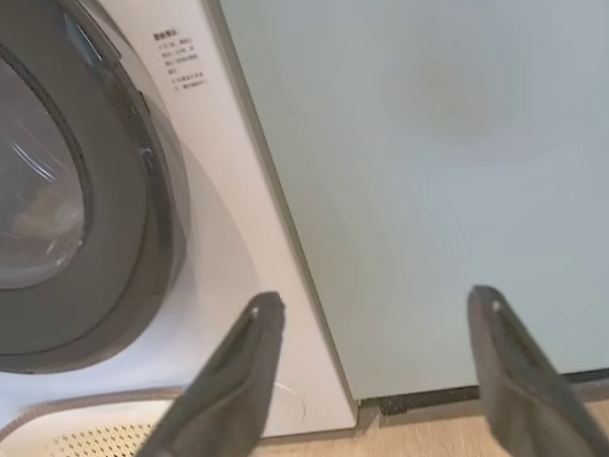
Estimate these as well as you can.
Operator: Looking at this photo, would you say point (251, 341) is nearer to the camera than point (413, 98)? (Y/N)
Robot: Y
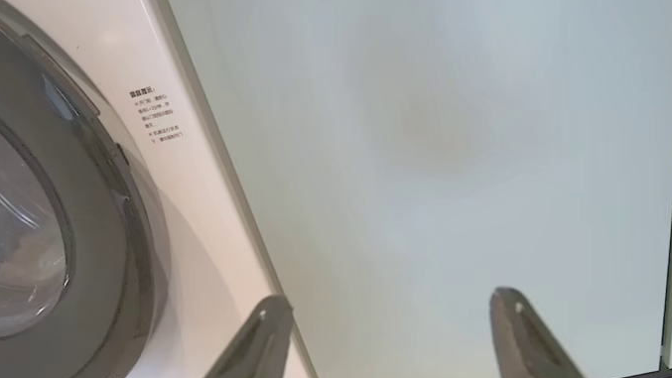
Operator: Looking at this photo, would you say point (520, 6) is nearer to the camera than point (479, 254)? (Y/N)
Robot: Y
